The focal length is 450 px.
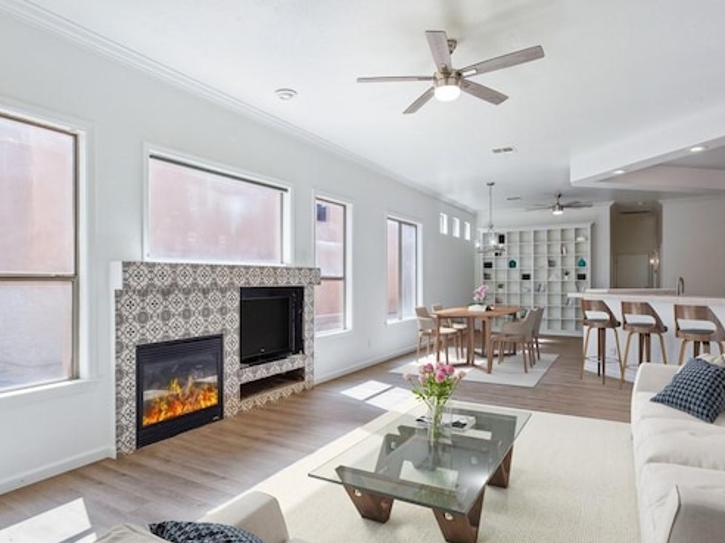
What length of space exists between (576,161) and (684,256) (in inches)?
179

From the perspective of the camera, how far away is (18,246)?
294cm

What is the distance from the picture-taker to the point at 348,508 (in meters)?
2.58

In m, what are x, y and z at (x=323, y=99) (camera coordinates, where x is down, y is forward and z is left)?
(-1.63, 4.25, 0.37)

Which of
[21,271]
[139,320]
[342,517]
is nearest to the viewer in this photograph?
[342,517]

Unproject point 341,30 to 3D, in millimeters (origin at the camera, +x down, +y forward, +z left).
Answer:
(-1620, 3027, 145)

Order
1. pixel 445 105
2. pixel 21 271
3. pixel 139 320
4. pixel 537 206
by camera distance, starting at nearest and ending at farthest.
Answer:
pixel 21 271 < pixel 139 320 < pixel 445 105 < pixel 537 206

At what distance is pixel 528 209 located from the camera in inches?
423

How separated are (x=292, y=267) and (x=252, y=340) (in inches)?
37.1

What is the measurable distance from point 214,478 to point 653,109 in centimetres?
517

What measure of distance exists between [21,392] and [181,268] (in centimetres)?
140

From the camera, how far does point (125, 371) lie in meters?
3.41

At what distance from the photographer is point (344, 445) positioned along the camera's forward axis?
11.6 ft

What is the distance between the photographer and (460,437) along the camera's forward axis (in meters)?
2.68

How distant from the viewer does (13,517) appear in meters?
2.45

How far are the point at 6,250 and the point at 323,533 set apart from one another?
105 inches

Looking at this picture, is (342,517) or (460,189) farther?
(460,189)

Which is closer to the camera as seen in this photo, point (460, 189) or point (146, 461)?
point (146, 461)

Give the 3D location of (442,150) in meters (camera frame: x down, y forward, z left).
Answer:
(-1.61, 6.02, -1.07)

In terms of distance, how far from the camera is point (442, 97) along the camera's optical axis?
10.5 ft

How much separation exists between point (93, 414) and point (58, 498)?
2.19ft

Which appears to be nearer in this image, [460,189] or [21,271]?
[21,271]

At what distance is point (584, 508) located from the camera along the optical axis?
255 cm
